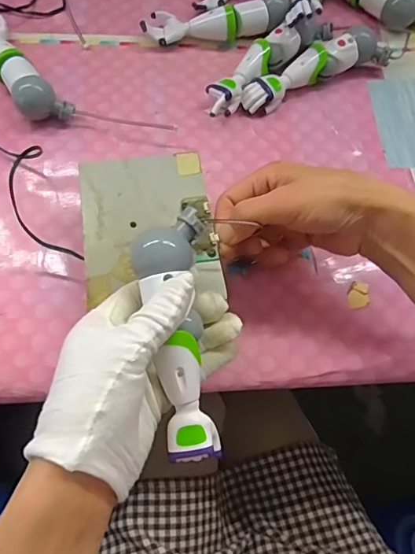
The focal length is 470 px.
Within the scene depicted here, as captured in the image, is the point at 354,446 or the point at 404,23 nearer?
the point at 404,23

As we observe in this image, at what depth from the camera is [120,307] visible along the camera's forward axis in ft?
0.906

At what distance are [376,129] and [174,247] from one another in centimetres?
27.5

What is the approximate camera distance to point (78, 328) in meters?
0.262

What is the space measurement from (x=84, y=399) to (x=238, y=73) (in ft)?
1.104

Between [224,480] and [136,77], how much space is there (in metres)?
0.425

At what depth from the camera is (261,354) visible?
1.159 ft

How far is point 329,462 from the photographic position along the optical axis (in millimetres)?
518

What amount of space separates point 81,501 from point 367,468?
1.020 m

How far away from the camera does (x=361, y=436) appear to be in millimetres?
1105

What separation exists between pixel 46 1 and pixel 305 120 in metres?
0.302

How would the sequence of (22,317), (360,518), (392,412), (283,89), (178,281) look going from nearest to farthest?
(178,281)
(22,317)
(283,89)
(360,518)
(392,412)

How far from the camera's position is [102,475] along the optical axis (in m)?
0.219

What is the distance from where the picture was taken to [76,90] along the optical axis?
44.3 centimetres

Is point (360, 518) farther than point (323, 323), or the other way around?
point (360, 518)

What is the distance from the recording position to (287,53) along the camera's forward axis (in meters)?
0.449

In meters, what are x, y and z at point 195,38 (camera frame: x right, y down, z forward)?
(-0.013, -0.241, 0.472)

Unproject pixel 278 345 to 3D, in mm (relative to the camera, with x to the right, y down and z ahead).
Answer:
(54, 52, 358)

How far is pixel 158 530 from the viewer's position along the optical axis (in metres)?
0.415

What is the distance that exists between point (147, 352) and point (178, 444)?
63 mm

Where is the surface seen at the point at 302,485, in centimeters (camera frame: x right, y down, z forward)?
(9.8, 21.4, 48.4)

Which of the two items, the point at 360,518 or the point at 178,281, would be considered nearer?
the point at 178,281

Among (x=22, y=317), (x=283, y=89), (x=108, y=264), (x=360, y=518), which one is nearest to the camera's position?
(x=108, y=264)
